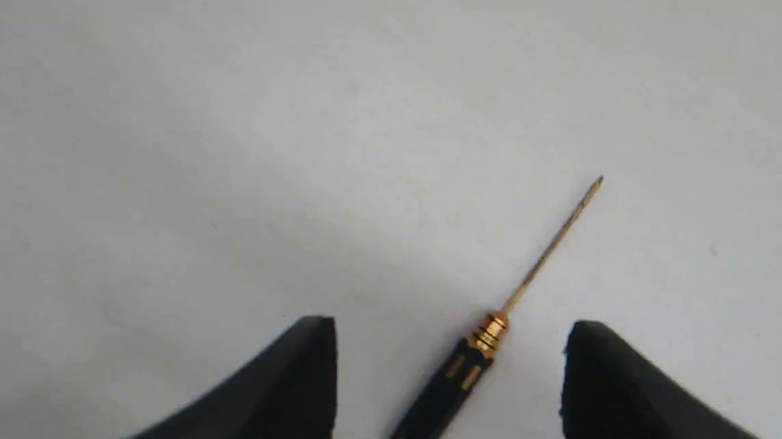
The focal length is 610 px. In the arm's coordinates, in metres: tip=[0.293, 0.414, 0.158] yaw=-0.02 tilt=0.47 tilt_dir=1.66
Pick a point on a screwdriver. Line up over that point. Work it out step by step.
Screwdriver: pixel (472, 362)
Where the gripper would land: (462, 316)
Gap right in the picture ≈ 0.005 m
Gap up in the picture ≈ -0.020 m
Picture right, in the arm's axes = (cos(yaw), sin(yaw)) = (cos(-0.02), sin(-0.02)) = (1.000, -0.020)
Picture up, in the arm's axes = (-sin(yaw), cos(yaw)) = (0.020, 1.000)
Move = gap right * picture right + gap up * picture up = 0.005 * (1.000, -0.020) + (-0.020) * (0.020, 1.000) = (0.005, -0.020) m
Target = tip + move = (0.293, 0.414) + (0.005, -0.020) = (0.298, 0.394) m
Length of the move = sqrt(0.005^2 + (-0.020)^2) = 0.021 m
Already lined up (within 0.02 m)? 0.021 >= 0.02, so no
